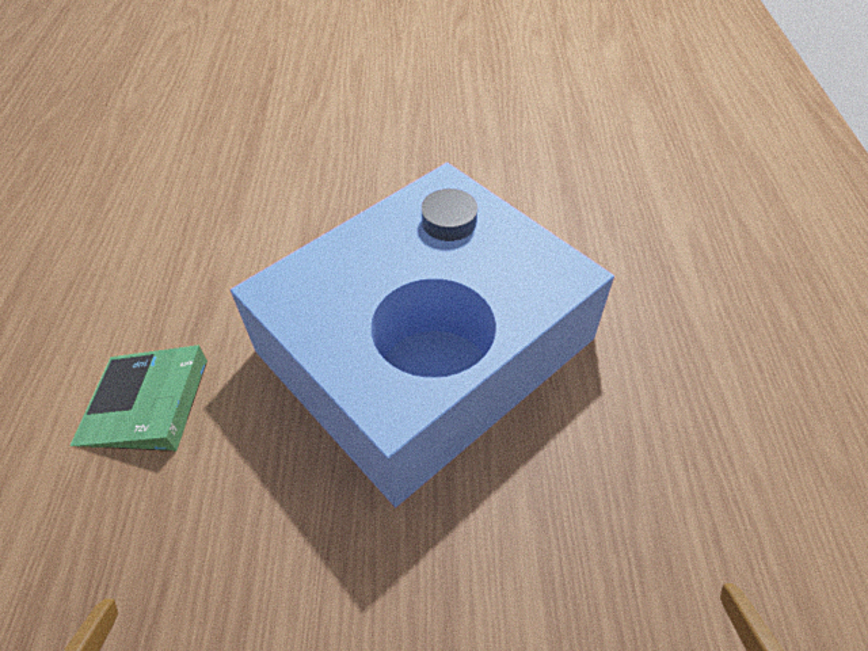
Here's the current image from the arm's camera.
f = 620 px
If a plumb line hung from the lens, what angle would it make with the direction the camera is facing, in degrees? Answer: about 38 deg
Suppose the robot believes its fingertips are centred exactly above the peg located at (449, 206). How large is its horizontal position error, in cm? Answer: about 19.0 cm
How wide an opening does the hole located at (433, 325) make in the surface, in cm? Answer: about 5.2 cm
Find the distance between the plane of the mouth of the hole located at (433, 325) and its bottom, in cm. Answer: about 3.8 cm
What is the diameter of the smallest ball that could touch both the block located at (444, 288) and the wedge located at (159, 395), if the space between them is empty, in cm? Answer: about 2.3 cm
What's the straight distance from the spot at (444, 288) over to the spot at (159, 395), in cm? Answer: about 13.6 cm
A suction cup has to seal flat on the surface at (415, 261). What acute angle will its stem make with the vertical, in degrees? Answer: about 0 deg
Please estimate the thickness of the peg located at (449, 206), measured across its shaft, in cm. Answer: about 2.6 cm
